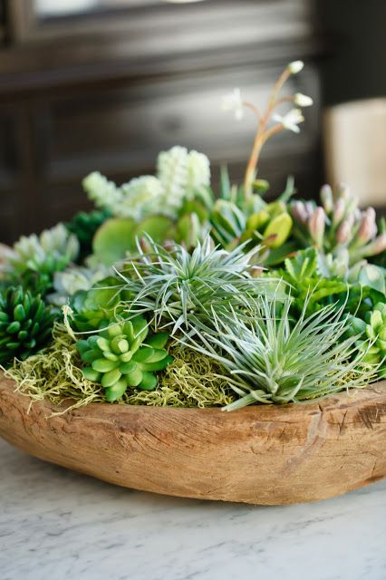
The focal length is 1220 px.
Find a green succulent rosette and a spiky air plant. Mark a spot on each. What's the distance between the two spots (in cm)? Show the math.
Green succulent rosette: pixel (124, 357), depth ≈ 89.1 cm
Spiky air plant: pixel (283, 354), depth ≈ 88.4 cm
Offset across the image ≈ 11.5 cm
Depth offset = 89.1 - 88.4 = 0.7 cm
Distance = sqrt(offset across the image^2 + depth offset^2) = sqrt(11.5^2 + 0.7^2) = 11.5 cm
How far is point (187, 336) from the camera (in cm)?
90.7
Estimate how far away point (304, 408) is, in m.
0.861
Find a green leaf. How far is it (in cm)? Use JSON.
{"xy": [114, 240], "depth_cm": 116.7}
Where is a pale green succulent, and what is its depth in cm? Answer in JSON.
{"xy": [43, 252], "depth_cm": 121.2}
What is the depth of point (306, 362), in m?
0.880
